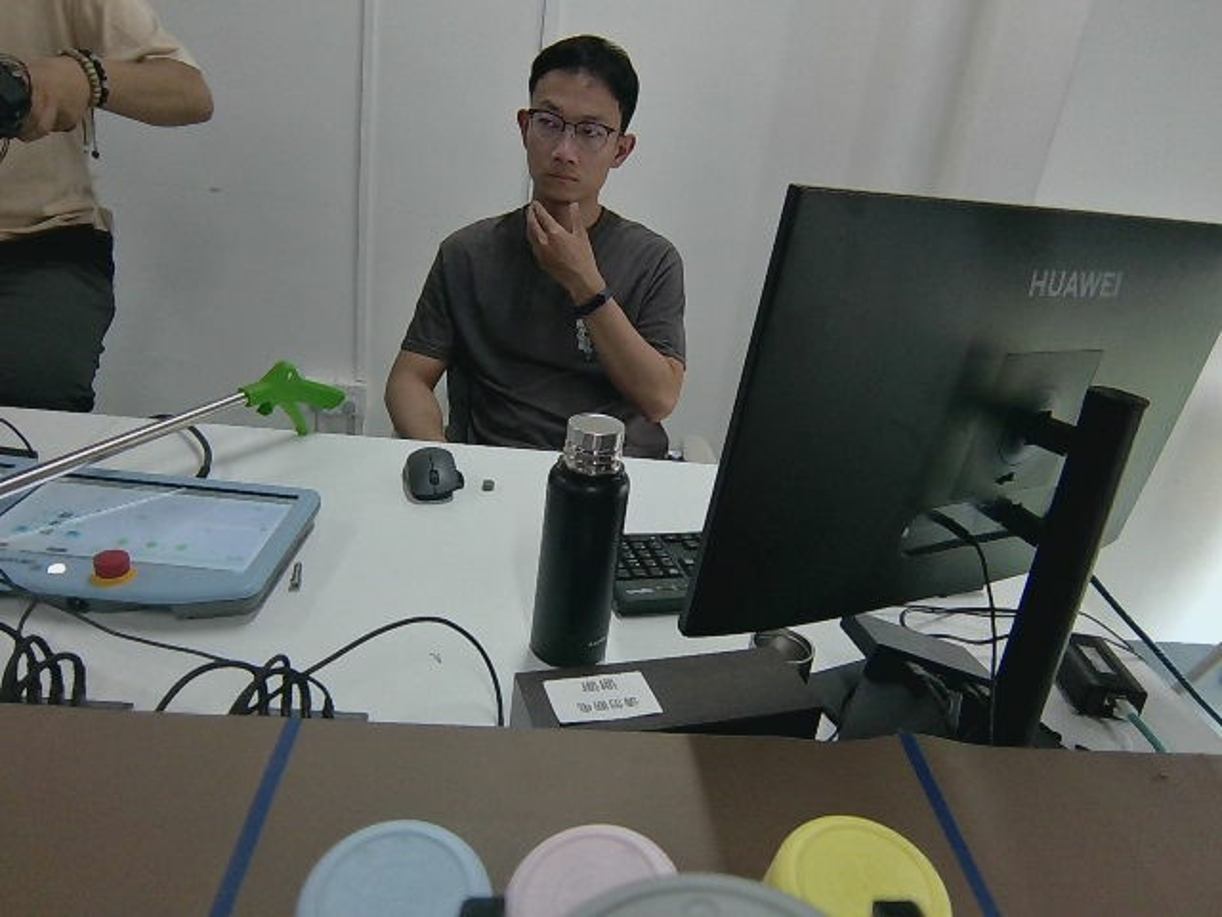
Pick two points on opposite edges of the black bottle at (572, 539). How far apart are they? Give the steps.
Physical size ~ 6.4 cm
Edge pixels: (543, 536), (617, 545)
Apparent size = sqrt((617 - 543)**2 + (545 - 536)**2) = 75 px
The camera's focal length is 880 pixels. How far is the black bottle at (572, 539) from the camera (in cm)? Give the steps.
Distance from the camera = focal length * physical size / apparent size = 880 * 6.4 / 75 = 75.1 cm
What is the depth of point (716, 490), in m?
0.572
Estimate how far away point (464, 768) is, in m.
0.526
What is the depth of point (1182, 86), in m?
1.652
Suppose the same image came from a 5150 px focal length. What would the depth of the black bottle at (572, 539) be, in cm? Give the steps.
Distance from the camera = focal length * physical size / apparent size = 5150 * 6.4 / 75 = 439.5 cm
